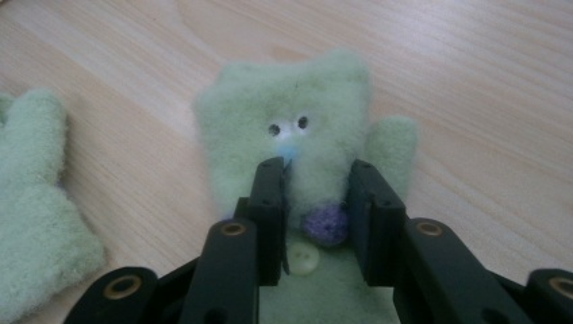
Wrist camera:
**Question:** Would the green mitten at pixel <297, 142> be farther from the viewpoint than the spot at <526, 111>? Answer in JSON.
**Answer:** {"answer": false}

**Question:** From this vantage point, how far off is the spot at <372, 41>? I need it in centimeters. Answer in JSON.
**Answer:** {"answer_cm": 15.1}

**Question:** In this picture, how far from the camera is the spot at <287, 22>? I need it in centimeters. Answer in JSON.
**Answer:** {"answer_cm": 16.0}

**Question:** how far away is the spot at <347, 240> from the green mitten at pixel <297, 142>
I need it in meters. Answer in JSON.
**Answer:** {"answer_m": 0.041}

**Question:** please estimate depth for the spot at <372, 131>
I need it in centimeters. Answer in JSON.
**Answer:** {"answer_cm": 12.0}

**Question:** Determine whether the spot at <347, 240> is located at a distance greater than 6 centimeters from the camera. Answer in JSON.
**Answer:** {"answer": true}

